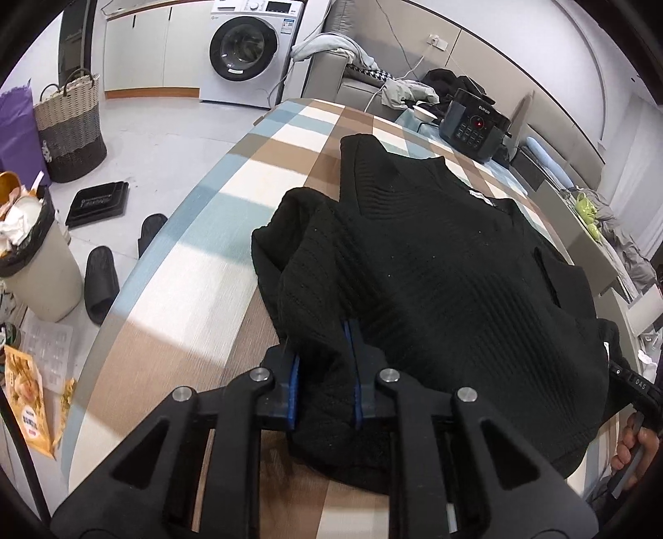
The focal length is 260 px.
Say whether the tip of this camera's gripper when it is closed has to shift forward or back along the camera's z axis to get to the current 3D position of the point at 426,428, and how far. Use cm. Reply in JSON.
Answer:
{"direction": "back", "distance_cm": 7.6}

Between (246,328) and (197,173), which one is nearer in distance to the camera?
(246,328)

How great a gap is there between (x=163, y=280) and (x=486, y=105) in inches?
45.80

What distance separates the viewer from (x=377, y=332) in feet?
0.47

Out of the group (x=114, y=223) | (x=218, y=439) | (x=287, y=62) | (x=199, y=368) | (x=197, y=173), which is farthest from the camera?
(x=287, y=62)

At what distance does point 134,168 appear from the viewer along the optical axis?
991mm

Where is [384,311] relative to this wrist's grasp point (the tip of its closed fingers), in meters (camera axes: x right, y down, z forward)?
(0.036, -0.007, 0.013)

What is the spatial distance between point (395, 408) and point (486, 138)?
1.13 metres

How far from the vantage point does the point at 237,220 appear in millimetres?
214

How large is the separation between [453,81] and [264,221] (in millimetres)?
2362

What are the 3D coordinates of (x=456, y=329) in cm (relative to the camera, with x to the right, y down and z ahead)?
(9.3, 4.6, 15.9)

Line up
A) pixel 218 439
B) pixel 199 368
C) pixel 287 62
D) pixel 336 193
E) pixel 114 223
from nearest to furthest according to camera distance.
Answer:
1. pixel 218 439
2. pixel 199 368
3. pixel 336 193
4. pixel 114 223
5. pixel 287 62

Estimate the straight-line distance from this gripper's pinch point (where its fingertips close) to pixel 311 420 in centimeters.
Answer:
4.7

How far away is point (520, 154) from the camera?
191.4cm

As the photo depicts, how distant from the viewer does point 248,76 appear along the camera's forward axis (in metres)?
1.36

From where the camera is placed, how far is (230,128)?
4.686 feet

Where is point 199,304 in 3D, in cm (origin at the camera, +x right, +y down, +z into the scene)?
(-8.3, 2.7, 15.8)

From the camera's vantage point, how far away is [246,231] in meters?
0.21

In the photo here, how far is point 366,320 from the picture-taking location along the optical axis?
0.473 feet

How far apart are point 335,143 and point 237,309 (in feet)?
1.01

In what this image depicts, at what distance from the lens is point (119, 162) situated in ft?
3.25

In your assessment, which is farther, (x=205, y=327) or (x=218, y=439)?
(x=205, y=327)

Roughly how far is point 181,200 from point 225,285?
976mm

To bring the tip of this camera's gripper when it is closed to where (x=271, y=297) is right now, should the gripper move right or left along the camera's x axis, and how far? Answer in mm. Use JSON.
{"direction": "left", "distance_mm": 34}

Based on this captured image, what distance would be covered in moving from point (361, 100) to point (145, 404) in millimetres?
1667

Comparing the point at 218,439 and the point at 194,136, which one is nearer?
the point at 218,439

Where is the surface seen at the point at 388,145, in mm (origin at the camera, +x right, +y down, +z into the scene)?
(119, -217, 426)
